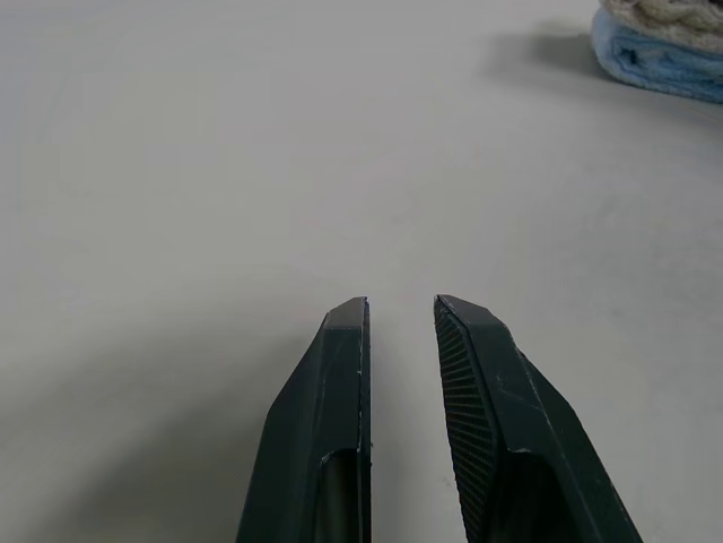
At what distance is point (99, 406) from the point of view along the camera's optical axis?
10.9 centimetres

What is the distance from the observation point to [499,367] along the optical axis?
68mm

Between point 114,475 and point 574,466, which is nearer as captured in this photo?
point 574,466

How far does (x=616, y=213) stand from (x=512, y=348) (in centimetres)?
14.1

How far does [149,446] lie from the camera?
101mm

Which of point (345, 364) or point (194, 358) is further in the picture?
point (194, 358)

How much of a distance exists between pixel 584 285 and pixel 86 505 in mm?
150

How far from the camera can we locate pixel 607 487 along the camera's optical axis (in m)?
0.057

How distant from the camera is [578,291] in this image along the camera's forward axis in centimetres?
14.5

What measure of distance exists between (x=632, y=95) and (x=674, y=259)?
170mm

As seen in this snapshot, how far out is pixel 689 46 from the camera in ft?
0.909

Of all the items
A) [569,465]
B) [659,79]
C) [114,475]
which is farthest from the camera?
[659,79]

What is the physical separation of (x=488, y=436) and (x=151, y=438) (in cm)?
8.0

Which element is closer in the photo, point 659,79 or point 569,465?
point 569,465

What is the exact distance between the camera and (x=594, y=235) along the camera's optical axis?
0.169m

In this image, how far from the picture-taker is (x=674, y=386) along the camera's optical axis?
4.85 inches

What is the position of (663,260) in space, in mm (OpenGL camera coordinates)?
(111, 5, -162)

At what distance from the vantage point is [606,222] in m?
0.176

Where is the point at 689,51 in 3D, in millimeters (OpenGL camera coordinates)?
(211, 143, -283)

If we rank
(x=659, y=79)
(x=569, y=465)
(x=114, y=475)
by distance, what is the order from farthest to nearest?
(x=659, y=79), (x=114, y=475), (x=569, y=465)

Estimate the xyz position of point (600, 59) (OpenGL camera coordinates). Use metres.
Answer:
(0.166, 0.149, -0.306)

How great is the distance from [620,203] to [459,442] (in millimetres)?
159
